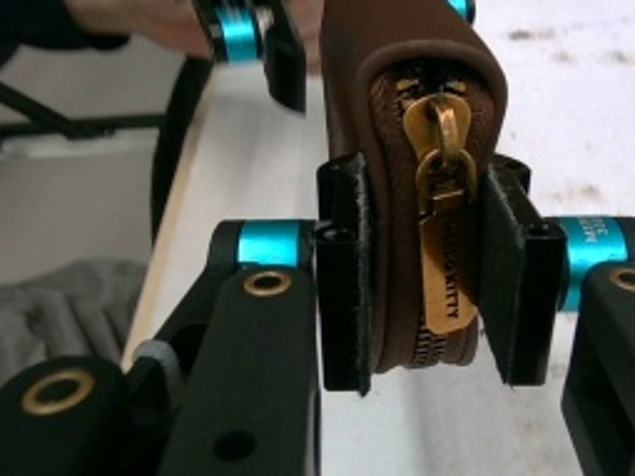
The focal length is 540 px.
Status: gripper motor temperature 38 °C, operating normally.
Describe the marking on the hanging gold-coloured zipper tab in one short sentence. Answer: It has dark capital letters running along its length.
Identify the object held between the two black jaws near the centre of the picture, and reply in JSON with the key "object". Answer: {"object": "brown zippered case"}
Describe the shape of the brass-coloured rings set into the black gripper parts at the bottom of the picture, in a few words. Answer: Round, with a hole in the middle
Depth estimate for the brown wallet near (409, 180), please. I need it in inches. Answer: around 3.9 inches
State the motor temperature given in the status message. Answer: 38 °C
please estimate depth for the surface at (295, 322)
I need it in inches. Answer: around 2.7 inches
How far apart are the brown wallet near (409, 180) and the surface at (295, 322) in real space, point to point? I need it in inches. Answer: around 1.6 inches
